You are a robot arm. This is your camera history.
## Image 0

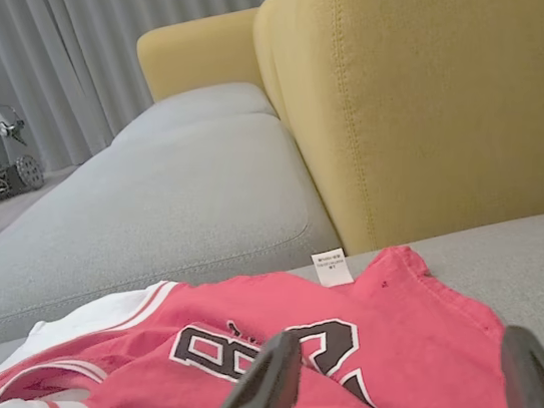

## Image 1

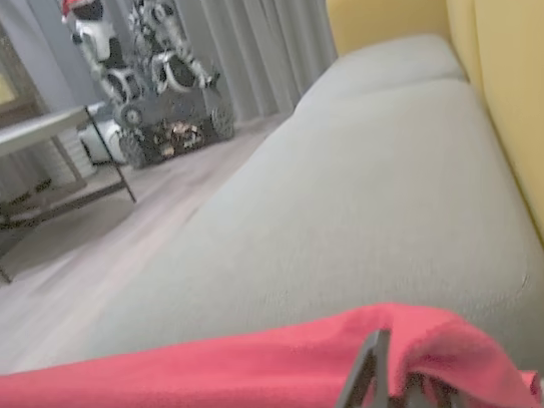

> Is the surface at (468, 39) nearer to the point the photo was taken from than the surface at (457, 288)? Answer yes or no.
no
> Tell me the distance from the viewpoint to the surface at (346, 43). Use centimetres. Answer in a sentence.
Along the camera's viewing axis, the surface at (346, 43) is 270.8 cm out.
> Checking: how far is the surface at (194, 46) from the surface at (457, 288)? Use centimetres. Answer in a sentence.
Measured point to point, the surface at (194, 46) and the surface at (457, 288) are 358.3 cm apart.
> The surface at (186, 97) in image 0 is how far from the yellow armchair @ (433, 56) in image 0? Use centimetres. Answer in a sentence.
The direct distance between the yellow armchair @ (433, 56) in image 0 and the surface at (186, 97) in image 0 works out to 215.1 cm.
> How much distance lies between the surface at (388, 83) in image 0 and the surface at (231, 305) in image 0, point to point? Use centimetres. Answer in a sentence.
Measured point to point, the surface at (388, 83) in image 0 and the surface at (231, 305) in image 0 are 30.3 cm apart.
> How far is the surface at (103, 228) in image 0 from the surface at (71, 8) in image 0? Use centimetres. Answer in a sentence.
The estimated distance from the surface at (71, 8) in image 0 to the surface at (103, 228) in image 0 is 324.6 cm.
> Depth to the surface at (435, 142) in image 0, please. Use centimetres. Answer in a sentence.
By my estimate, the surface at (435, 142) in image 0 is 54.1 cm from the camera.
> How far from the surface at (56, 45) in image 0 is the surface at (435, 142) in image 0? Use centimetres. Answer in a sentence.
distance from the surface at (435, 142) in image 0 to the surface at (56, 45) in image 0 is roughly 357.0 cm
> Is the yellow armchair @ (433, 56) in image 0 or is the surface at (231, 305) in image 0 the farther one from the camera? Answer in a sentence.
In terms of distance to the camera, between the yellow armchair @ (433, 56) in image 0 and the surface at (231, 305) in image 0 the larger belongs to the yellow armchair @ (433, 56) in image 0.
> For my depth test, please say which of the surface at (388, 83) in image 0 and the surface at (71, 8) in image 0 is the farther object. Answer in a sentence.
Of the pair the surface at (388, 83) in image 0 and the surface at (71, 8) in image 0, the one farther out is the surface at (71, 8) in image 0.
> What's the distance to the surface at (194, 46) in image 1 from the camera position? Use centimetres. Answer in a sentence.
The estimated depth of the surface at (194, 46) in image 1 from the camera is 379.7 cm.
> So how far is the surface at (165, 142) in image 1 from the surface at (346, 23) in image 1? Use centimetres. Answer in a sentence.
The real-world distance between the surface at (165, 142) in image 1 and the surface at (346, 23) in image 1 is approximately 131.4 cm.
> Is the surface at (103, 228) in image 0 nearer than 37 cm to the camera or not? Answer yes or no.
no
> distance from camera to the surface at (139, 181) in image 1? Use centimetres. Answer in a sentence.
Seen from the camera, the surface at (139, 181) in image 1 lies at a depth of 301.1 cm.
